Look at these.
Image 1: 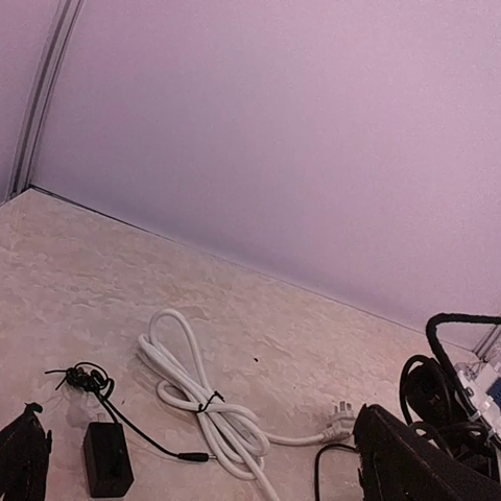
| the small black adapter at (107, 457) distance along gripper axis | 3 inches |
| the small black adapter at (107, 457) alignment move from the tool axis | 2 inches left / 5 inches down |
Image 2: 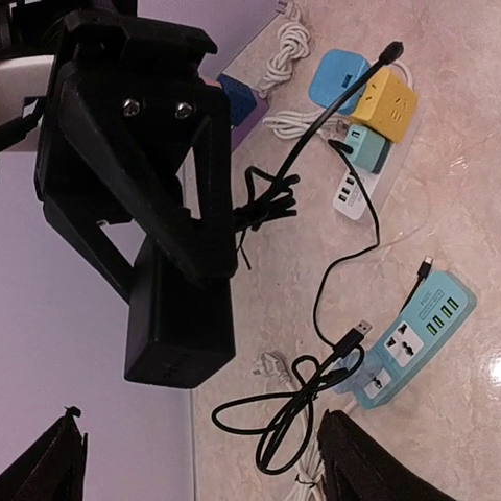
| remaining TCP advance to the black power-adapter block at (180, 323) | 1 inch |
